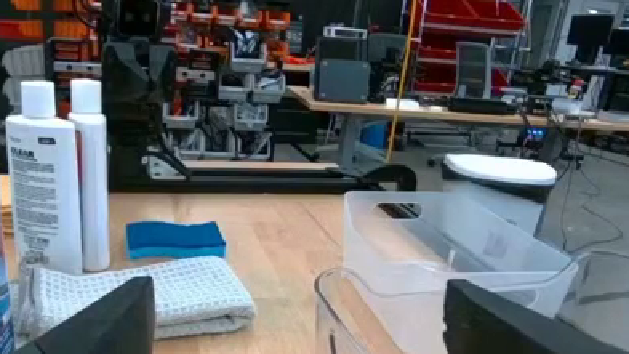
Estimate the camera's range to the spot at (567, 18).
5.478 m
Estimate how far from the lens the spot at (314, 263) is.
0.555 m
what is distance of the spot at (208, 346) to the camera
0.383 m
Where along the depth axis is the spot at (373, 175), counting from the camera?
0.831 m
